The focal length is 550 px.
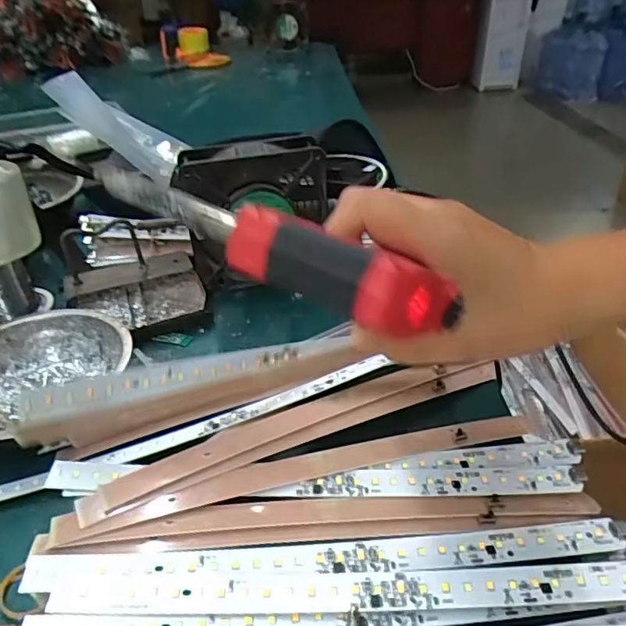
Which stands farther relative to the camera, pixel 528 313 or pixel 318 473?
pixel 318 473

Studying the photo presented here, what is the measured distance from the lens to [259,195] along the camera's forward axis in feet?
1.490

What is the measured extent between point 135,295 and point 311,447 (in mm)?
241

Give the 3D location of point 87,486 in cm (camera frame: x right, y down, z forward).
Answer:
(-11.8, 9.1, 28.7)

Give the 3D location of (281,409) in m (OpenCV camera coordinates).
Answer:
(-0.019, 0.059, 0.336)

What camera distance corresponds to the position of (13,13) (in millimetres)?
1402

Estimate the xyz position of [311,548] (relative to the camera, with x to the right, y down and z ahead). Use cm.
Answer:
(-0.1, 11.6, 26.8)

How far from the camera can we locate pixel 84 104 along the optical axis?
1.957ft

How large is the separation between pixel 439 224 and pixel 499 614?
0.578 feet

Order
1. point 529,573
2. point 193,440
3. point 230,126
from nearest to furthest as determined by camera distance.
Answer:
point 529,573, point 193,440, point 230,126

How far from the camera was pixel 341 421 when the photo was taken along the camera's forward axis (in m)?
0.332

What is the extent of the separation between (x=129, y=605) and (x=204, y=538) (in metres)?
0.044

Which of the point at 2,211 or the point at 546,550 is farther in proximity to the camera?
the point at 2,211

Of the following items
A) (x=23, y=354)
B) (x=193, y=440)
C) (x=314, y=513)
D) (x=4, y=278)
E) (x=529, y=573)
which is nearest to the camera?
(x=529, y=573)

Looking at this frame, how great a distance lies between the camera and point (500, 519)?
0.283 m

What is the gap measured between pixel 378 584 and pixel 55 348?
0.296 m

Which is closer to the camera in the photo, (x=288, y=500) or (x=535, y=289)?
(x=535, y=289)

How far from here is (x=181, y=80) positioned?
1415 millimetres

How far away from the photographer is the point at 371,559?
0.264 meters

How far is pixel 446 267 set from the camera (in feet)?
0.824

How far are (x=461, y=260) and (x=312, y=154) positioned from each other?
229mm

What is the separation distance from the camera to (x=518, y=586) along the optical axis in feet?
0.801

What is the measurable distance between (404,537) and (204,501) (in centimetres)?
10.4
